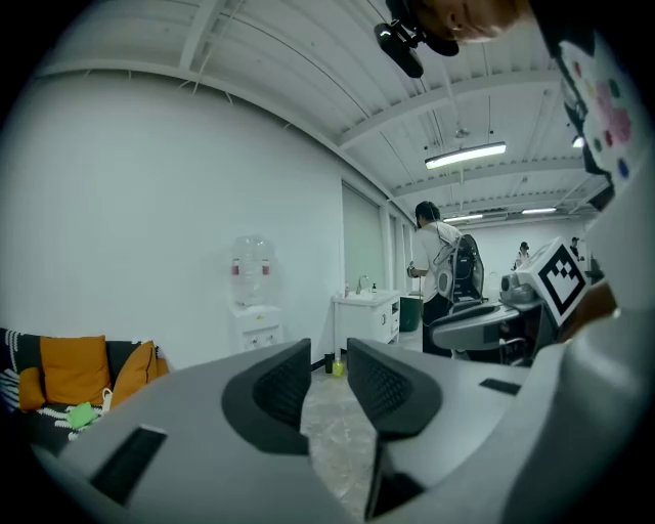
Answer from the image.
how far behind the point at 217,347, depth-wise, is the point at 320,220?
Around 82.5 centimetres deeper.
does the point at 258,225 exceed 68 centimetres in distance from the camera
yes
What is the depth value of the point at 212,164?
Somewhere near 90.9 centimetres.
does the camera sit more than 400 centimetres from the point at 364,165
no
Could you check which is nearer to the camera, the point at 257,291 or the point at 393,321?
The point at 257,291 is the nearer one.
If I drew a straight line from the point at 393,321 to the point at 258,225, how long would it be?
It comes to 205.1 centimetres.
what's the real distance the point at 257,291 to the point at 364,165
About 258.3 centimetres, straight-line.
